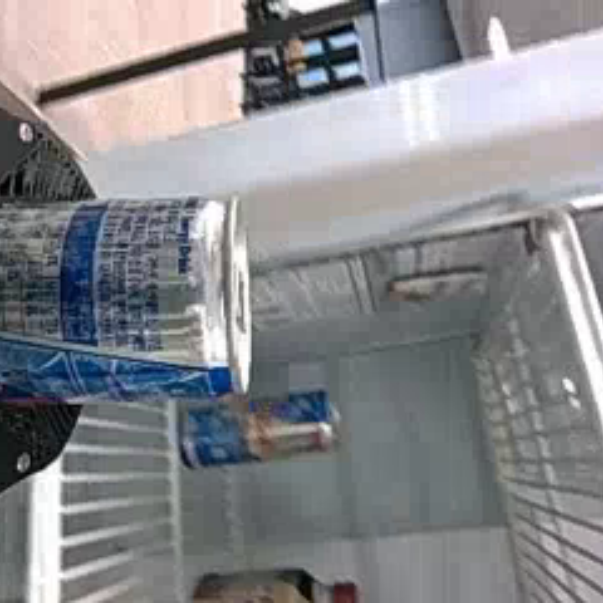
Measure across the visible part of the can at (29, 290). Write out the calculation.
Actual size ≈ 4.8 cm
Endpoints: (27, 206), (33, 397)
Size in pixels = √((33 - 27)² + (397 - 206)²) = 191 px
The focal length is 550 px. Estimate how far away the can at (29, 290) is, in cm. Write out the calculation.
Depth = focal length × actual size / size in pixels = 550 × 4.8 / 191 = 13.8 cm
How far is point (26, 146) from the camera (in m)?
0.148
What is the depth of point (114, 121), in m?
1.688
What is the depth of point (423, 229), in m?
0.310
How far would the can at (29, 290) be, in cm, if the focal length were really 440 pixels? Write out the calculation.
Depth = focal length × actual size / size in pixels = 440 × 4.8 / 191 = 11.1 cm
